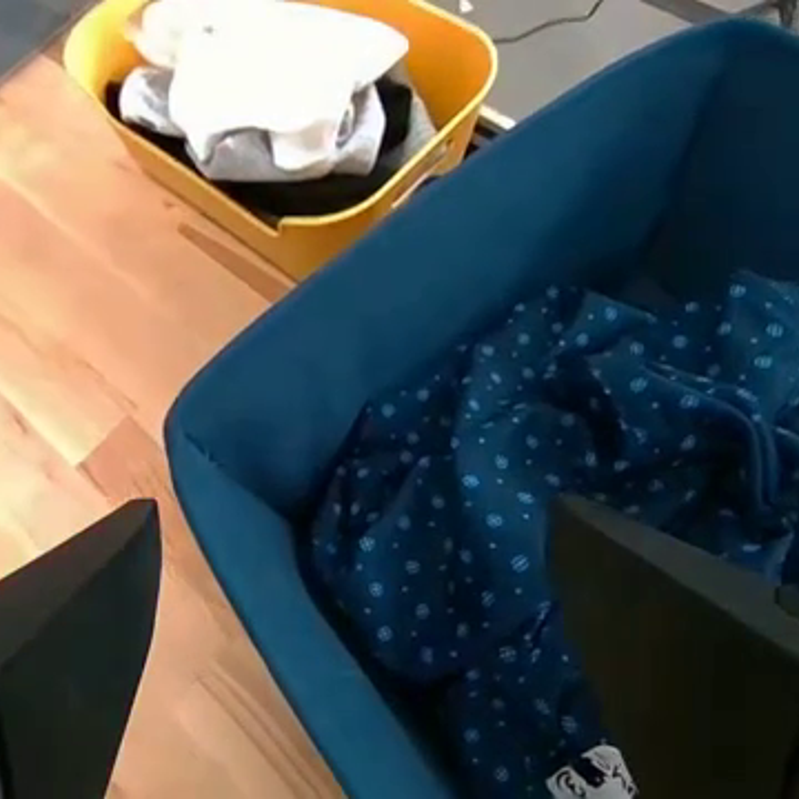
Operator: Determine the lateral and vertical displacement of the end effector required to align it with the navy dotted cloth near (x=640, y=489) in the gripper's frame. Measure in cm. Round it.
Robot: 10 right; 5 down
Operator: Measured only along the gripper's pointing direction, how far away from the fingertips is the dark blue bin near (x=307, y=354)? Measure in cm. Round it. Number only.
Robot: 15
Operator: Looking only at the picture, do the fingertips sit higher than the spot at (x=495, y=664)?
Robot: yes
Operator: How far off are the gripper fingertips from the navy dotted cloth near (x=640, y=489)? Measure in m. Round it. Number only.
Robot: 0.16
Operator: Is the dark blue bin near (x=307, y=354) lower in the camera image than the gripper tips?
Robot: no
